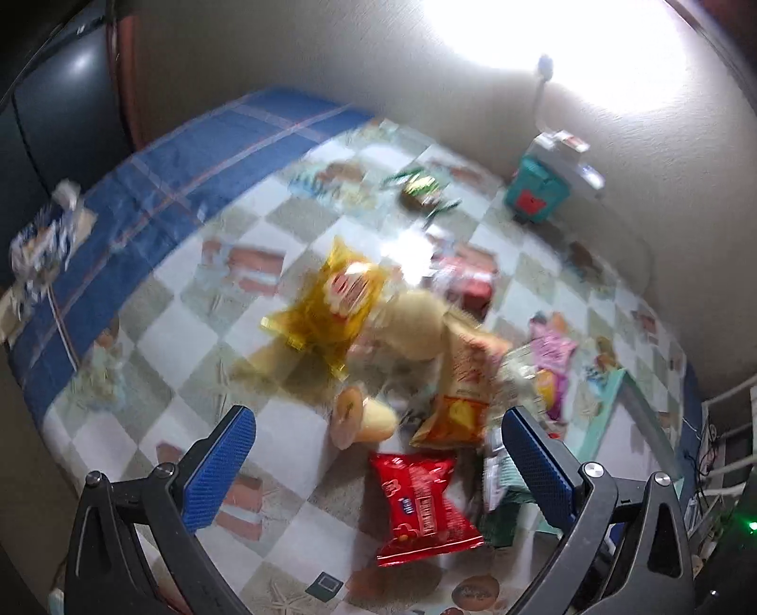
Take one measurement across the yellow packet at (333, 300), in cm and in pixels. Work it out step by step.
Real size ~ 9.1 cm
Opposite edges: (300, 350), (364, 256)
Size in pixels = sqrt((364 - 300)**2 + (350 - 256)**2) = 114 px
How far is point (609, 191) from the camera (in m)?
0.315
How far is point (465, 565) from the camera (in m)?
0.174
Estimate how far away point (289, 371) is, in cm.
22.2
